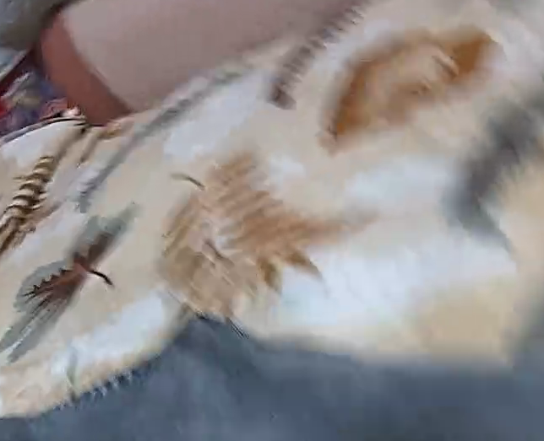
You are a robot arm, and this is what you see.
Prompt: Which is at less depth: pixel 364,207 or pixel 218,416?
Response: pixel 218,416

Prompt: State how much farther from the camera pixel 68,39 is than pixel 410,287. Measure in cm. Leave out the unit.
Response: 39.4

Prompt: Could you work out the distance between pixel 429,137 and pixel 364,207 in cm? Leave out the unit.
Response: 6.4

